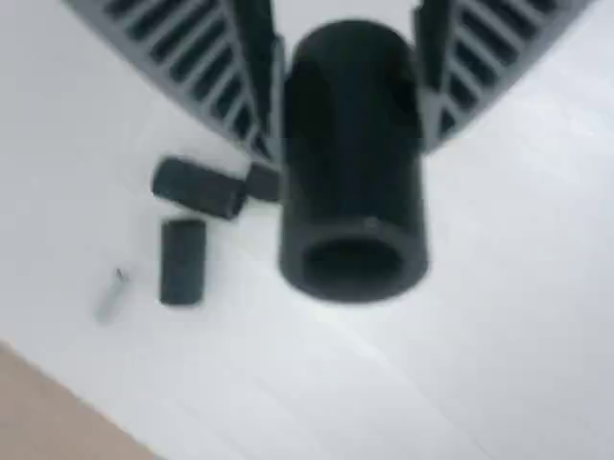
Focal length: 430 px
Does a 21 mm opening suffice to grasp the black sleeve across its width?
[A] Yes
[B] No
[B] No
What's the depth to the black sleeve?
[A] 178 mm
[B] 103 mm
[B] 103 mm
